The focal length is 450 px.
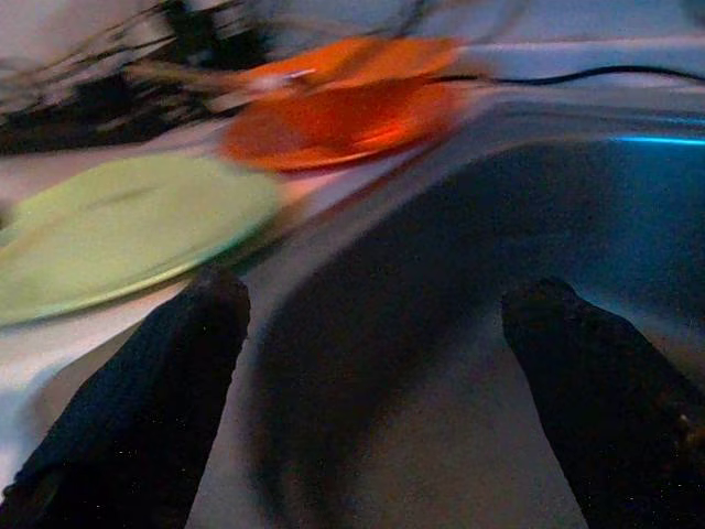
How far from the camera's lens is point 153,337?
71 millimetres

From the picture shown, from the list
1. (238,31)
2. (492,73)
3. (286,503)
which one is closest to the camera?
(286,503)

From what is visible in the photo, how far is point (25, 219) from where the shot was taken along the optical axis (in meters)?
0.342

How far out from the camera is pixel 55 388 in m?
0.181

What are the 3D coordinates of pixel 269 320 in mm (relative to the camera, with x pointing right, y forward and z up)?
(-37, 204, -28)

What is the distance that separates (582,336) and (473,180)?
24.1 cm

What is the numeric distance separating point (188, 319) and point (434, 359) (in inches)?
10.33

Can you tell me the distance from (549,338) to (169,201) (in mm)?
304

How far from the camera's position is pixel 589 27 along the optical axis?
37.2 centimetres

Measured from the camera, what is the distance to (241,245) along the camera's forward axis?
25.6 centimetres

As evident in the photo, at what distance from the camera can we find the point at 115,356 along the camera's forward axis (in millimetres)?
70

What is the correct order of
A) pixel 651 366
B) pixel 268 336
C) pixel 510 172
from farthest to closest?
pixel 510 172 → pixel 268 336 → pixel 651 366

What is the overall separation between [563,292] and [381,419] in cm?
20.5

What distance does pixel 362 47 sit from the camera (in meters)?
0.416

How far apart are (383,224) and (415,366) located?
105mm

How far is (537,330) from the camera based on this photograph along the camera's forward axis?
0.292 ft

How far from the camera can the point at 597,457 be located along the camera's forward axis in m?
0.069

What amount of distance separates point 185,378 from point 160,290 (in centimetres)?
17.6

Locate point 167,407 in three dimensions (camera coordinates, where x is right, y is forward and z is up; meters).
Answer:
(-0.027, 0.065, -0.022)

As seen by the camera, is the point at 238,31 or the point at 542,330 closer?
the point at 542,330

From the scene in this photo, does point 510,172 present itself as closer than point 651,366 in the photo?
No

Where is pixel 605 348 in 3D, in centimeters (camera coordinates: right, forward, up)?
(4.0, 6.8, -1.4)

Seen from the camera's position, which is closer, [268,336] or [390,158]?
[268,336]
